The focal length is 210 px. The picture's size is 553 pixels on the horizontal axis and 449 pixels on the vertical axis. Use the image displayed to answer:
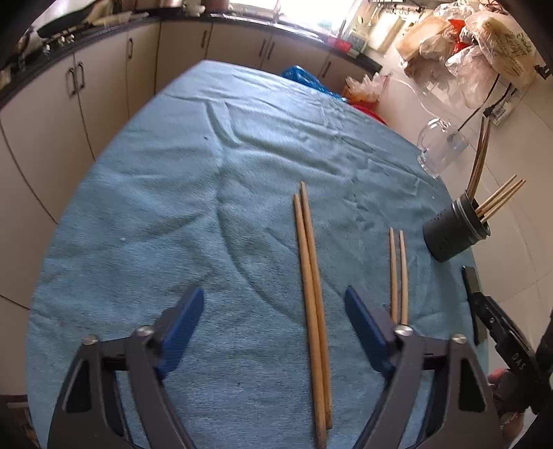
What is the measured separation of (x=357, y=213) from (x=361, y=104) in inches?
43.37

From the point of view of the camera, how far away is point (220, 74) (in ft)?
1.081

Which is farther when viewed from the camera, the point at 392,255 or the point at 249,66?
the point at 249,66

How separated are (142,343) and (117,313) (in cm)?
7.7

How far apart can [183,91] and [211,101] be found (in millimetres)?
58

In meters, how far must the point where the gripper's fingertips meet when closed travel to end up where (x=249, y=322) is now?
0.037

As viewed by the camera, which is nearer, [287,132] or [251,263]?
[251,263]

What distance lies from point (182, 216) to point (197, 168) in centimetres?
5.8

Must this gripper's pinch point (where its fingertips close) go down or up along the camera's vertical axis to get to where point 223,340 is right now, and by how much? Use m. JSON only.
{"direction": "down", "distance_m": 0.041}

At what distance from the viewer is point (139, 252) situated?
13.6 cm

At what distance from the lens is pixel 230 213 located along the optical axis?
7.12 inches

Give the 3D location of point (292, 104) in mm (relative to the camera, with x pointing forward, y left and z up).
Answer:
(340, -34, 232)

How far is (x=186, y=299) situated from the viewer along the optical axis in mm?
95

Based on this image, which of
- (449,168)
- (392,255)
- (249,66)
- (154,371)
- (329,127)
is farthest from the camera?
(249,66)

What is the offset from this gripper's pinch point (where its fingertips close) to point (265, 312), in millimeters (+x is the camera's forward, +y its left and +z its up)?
(19, 6, -26)

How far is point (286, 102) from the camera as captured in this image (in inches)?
13.20

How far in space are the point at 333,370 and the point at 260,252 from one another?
0.379ft

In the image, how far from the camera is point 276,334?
5.62 inches

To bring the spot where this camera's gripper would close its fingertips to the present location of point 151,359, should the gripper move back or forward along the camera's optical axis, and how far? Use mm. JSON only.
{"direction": "back", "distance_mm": 74}

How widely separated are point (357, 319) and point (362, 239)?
0.145 meters

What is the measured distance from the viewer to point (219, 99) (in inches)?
10.76

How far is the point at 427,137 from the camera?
1.388 ft

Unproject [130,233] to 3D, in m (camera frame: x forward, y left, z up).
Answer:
(0.139, 0.113, -0.003)

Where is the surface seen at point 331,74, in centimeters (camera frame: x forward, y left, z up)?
(104.7, -36.1, 99.0)

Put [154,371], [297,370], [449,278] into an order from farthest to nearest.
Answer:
[449,278] → [297,370] → [154,371]

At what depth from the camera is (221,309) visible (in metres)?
0.139

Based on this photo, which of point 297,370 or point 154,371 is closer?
point 154,371
